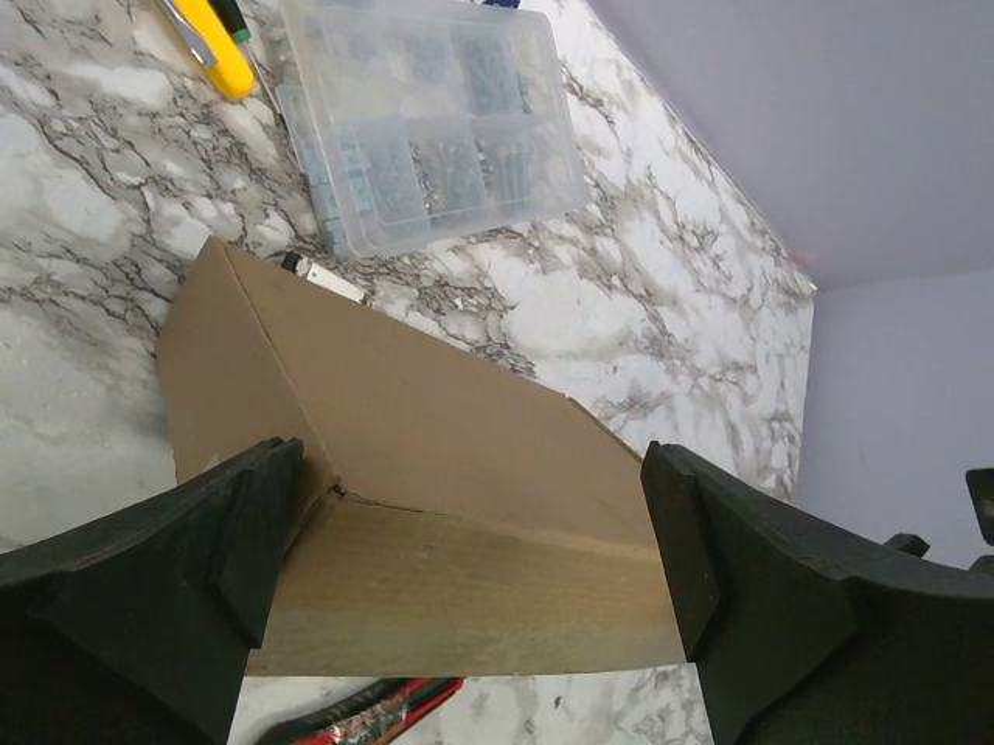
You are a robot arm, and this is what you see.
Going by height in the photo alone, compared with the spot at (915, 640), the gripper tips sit higher.
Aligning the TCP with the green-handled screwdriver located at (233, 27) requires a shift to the left.
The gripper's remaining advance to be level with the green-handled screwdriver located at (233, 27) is 25cm.
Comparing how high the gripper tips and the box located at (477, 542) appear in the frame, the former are higher.
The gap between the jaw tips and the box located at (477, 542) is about 3cm.
